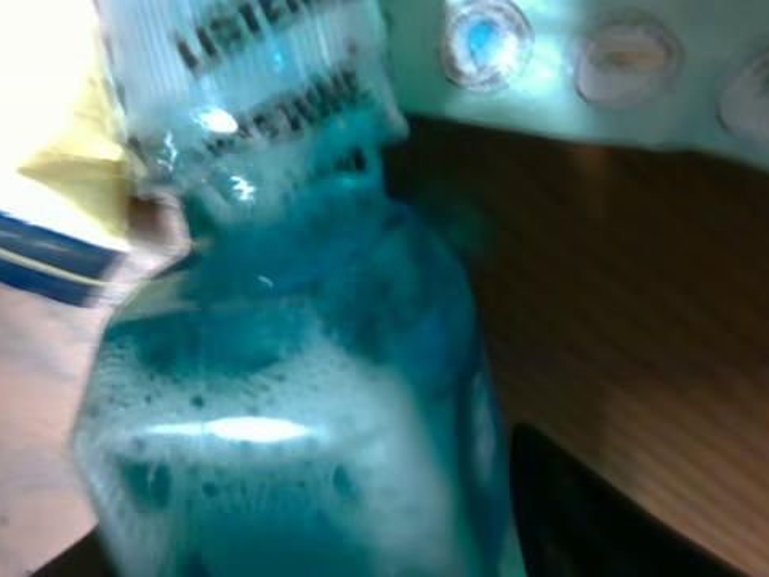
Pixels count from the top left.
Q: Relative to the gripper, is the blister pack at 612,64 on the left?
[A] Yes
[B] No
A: B
